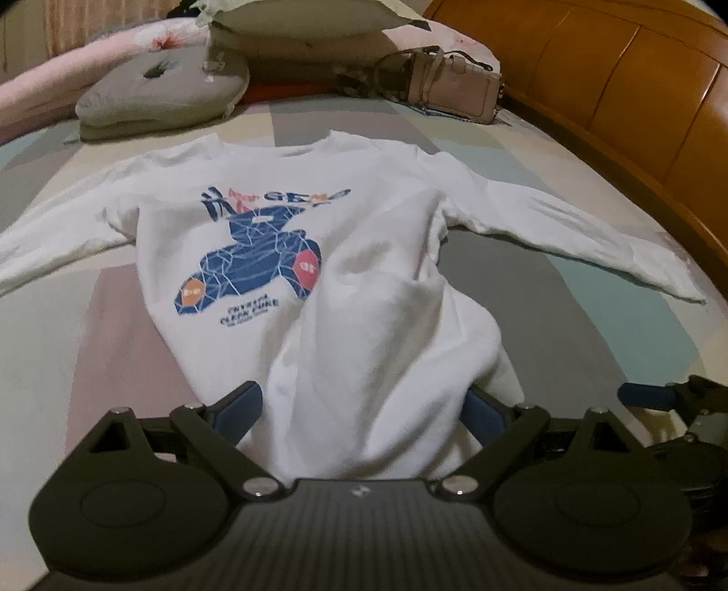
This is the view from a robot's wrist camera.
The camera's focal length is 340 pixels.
Operator: The white printed sweatshirt at pixel x=364, y=282 is how far from the camera?
[A] 7.3 cm
[B] 33.4 cm
[C] 15.6 cm
[D] 3.4 cm
Robot: C
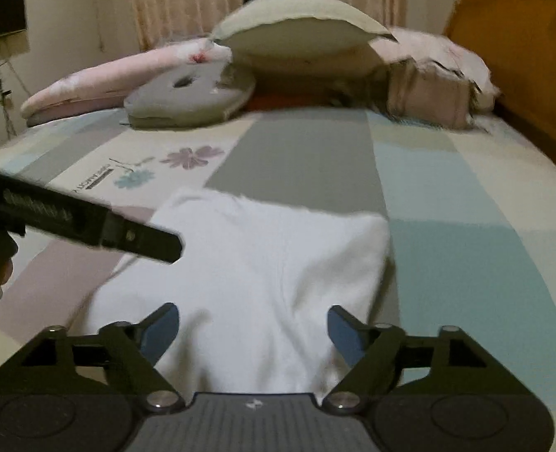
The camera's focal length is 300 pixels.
Operator: The bed at pixel x=471, y=210 is how far from the camera?
[A] 34.1 cm
[B] 17.1 cm
[C] 8.6 cm
[D] 4.3 cm
Robot: A
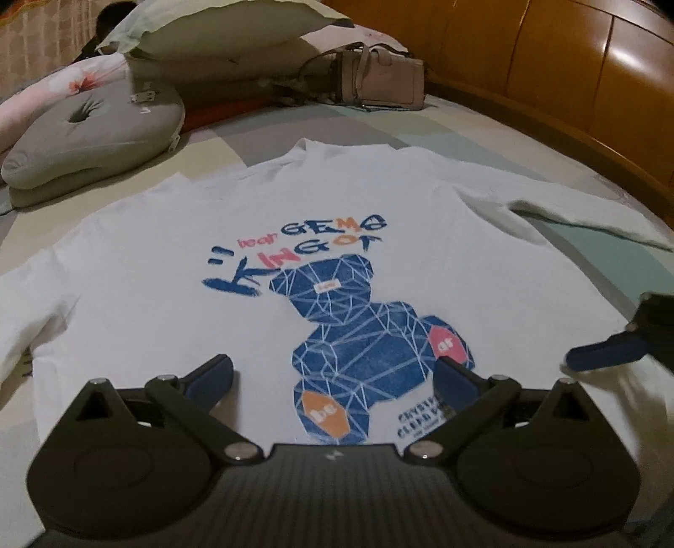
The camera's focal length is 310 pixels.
Operator: The white shirt at pixel x=168, y=261 is how far from the camera?
[A] 20.6 cm
[B] 10.7 cm
Robot: A
